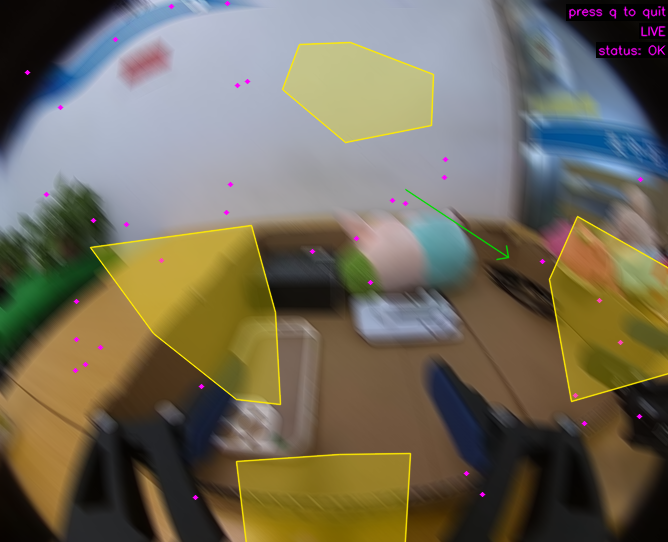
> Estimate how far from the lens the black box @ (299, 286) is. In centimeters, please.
27.6 centimeters.
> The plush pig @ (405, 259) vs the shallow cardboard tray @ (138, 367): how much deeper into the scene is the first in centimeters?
17.7 centimeters.
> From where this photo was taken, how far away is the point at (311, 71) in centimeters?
58.7 centimeters.
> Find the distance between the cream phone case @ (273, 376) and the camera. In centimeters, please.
20.6 centimeters.
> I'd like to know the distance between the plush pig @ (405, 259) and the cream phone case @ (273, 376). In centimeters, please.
18.6 centimeters.
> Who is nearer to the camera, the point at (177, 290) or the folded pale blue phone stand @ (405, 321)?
The folded pale blue phone stand @ (405, 321).
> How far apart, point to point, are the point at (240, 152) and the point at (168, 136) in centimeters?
29.6 centimeters.
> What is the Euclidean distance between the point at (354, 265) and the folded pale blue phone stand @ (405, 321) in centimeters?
8.5 centimeters.
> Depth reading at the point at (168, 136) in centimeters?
63.4 centimeters.
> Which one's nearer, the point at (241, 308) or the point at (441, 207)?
The point at (241, 308).
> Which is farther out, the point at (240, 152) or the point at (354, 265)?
The point at (240, 152).
